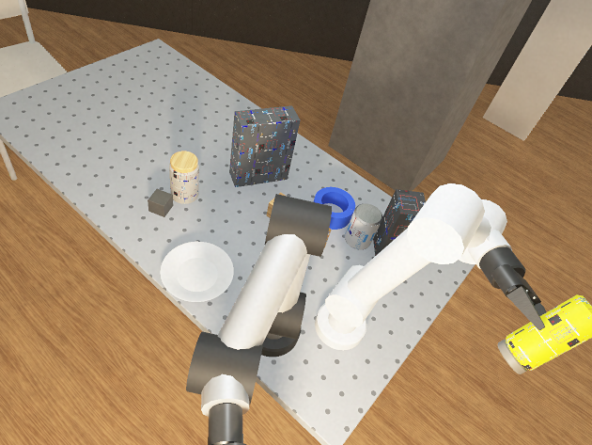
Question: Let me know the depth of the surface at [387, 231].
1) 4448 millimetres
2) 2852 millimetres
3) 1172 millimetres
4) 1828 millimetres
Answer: 3) 1172 millimetres

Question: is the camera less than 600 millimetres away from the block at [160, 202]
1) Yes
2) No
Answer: 2) No

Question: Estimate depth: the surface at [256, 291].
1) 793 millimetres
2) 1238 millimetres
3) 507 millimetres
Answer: 1) 793 millimetres

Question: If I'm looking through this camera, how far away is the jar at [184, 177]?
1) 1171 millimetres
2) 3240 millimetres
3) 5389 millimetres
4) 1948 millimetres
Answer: 1) 1171 millimetres

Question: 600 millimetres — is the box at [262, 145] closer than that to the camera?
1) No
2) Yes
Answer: 1) No

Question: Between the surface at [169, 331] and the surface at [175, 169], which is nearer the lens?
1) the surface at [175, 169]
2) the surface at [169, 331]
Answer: 1) the surface at [175, 169]

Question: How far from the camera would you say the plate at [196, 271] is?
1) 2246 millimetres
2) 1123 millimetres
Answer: 2) 1123 millimetres

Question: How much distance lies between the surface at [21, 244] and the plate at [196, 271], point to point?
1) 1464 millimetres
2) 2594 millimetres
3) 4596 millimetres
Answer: 1) 1464 millimetres

